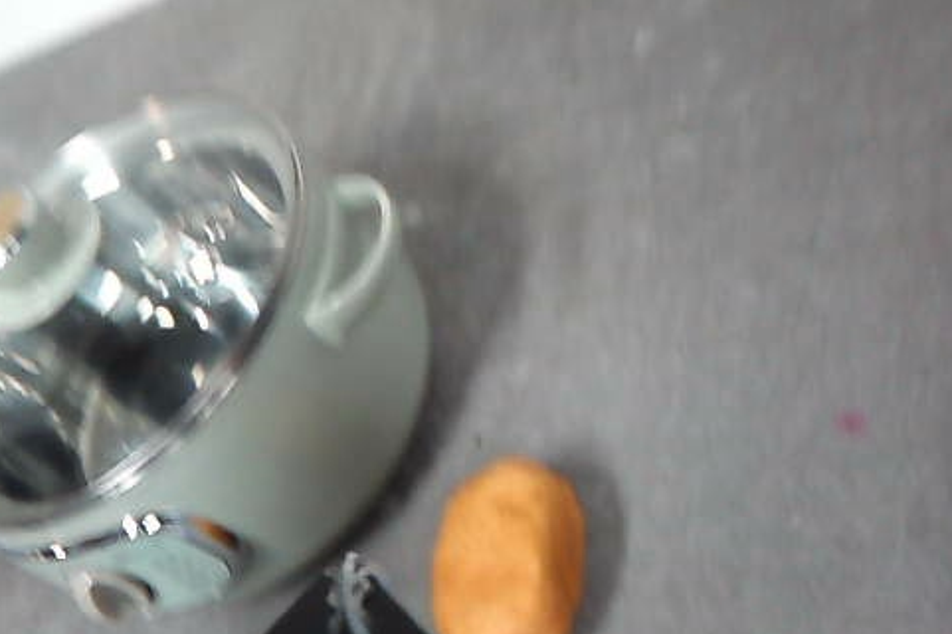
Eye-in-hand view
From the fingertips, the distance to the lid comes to 40.9 cm.
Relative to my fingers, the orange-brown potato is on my right.
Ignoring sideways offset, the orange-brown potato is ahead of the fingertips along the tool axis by 18.5 cm.
